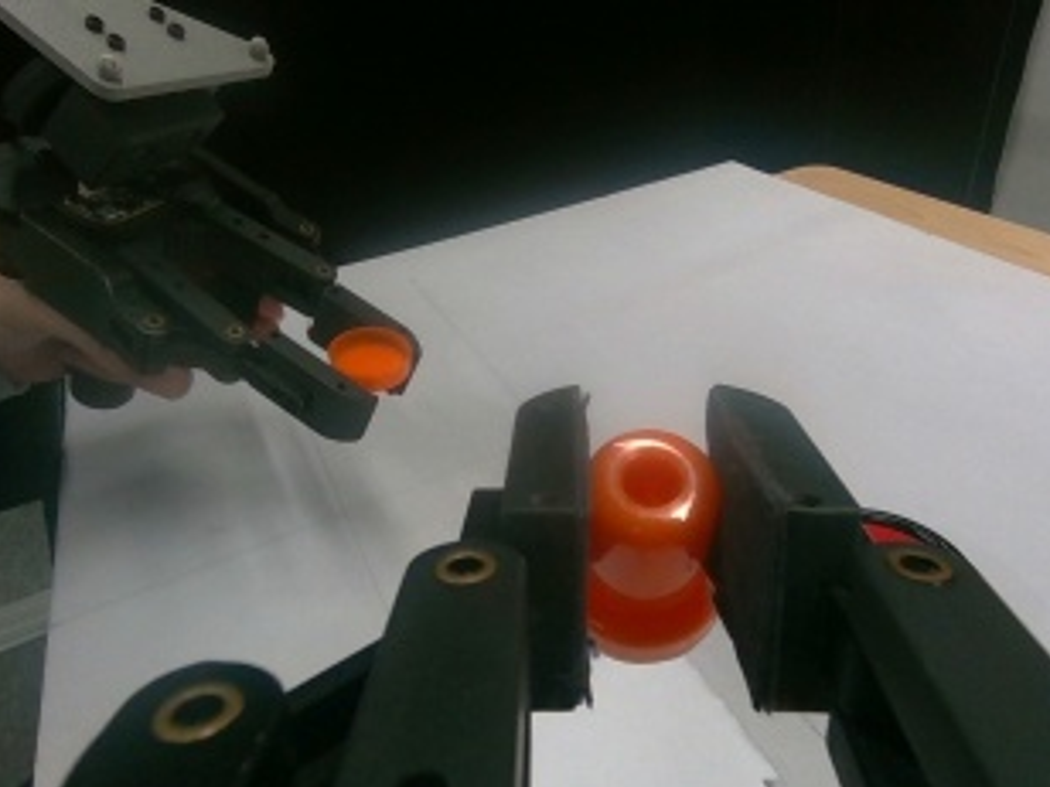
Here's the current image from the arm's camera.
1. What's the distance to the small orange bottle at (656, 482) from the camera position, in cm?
8.7 centimeters
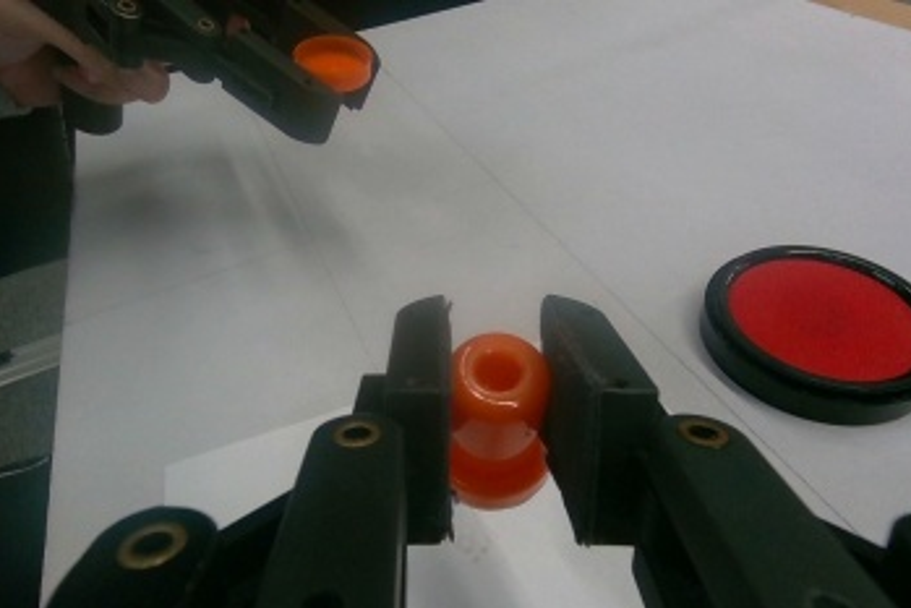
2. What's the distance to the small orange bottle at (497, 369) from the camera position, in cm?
8.5 centimeters
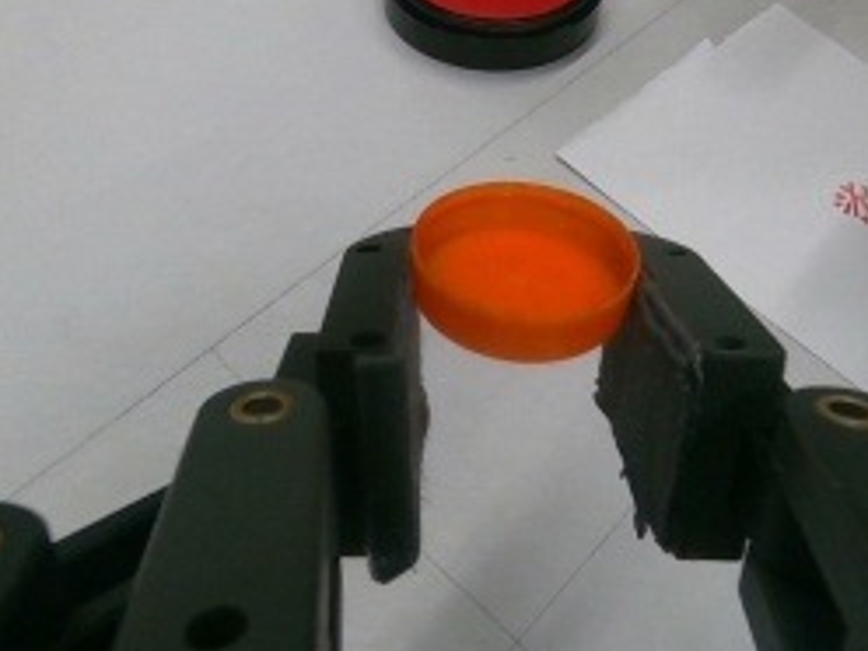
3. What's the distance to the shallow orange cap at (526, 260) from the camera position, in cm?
8.6 centimeters
